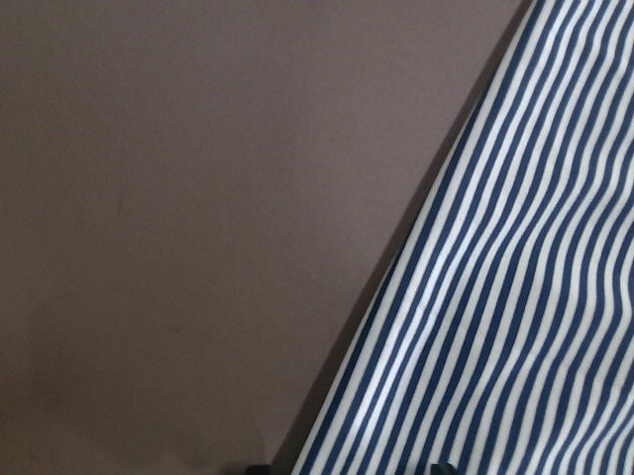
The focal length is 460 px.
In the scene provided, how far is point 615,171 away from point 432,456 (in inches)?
4.85

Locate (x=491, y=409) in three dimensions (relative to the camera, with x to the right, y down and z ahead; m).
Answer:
(0.061, 0.059, 0.160)

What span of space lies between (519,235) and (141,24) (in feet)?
0.50

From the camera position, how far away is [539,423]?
6.28 inches

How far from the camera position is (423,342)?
0.527ft

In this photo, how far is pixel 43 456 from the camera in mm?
147

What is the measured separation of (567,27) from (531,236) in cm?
8.0

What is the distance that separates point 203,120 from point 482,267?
111 mm

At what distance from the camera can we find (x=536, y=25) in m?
0.17

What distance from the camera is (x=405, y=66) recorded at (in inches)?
6.58

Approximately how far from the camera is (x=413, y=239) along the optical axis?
16.2cm

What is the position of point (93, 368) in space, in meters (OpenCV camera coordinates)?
(-0.073, 0.042, 0.150)

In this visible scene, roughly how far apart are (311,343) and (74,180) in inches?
3.79

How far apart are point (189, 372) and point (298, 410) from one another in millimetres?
39

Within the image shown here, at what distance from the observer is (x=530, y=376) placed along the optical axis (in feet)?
0.53

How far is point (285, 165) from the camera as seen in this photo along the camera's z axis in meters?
0.16

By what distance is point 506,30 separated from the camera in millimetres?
172

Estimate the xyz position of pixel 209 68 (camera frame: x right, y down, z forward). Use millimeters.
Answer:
(-37, -60, 160)
